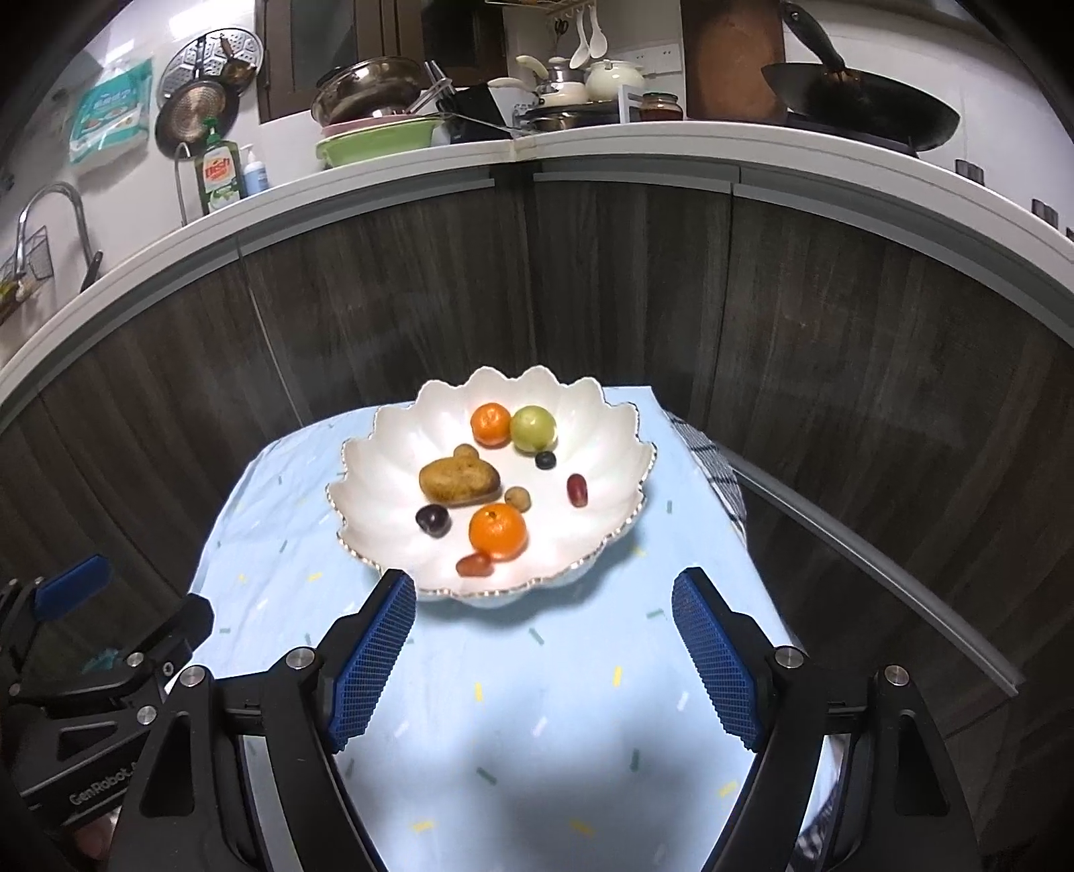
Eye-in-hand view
The green fruit at pixel column 531, row 425 — how wide is it in reality? 4.5cm
What's nearer the camera in this picture, the light blue cloth at pixel column 550, row 731 or the white scalloped bowl at pixel column 378, row 495? the light blue cloth
